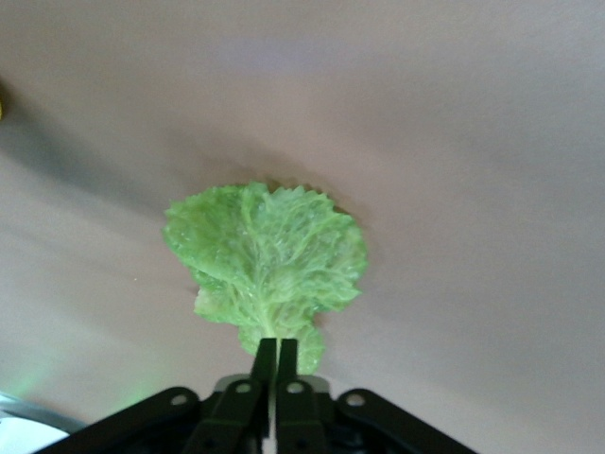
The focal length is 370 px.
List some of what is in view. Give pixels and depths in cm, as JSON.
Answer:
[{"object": "lettuce", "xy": [267, 258], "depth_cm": 18.4}]

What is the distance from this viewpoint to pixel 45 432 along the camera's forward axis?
0.453m

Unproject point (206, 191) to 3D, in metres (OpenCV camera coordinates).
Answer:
(-0.049, -0.019, 0.183)

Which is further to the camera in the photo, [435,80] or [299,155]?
[299,155]

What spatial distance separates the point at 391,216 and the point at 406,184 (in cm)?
1.9

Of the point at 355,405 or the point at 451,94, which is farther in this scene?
the point at 451,94

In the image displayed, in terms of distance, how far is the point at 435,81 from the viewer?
0.144m

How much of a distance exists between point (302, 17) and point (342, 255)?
10.8 cm

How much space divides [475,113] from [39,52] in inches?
7.70

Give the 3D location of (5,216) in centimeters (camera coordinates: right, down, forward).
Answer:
(-20.0, -0.8, 24.1)

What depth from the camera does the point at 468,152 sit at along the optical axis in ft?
0.519

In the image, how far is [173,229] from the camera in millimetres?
180

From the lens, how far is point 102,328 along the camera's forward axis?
305mm

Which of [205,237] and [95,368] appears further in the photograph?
[95,368]

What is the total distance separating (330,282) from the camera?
0.632 ft

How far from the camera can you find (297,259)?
0.185 metres

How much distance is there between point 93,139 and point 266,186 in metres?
0.096

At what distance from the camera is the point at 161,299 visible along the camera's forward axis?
0.867 ft
